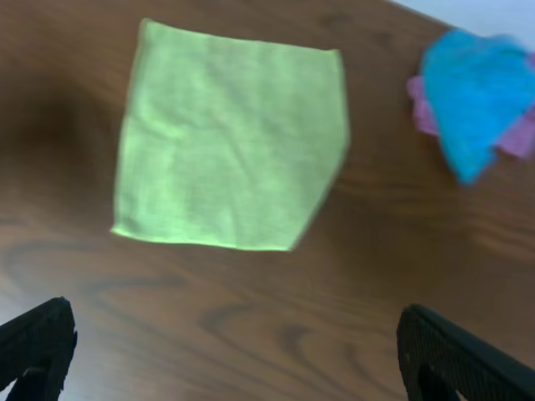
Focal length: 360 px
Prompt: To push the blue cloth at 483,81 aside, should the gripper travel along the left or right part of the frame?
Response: right

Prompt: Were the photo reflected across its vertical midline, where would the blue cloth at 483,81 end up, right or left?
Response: left

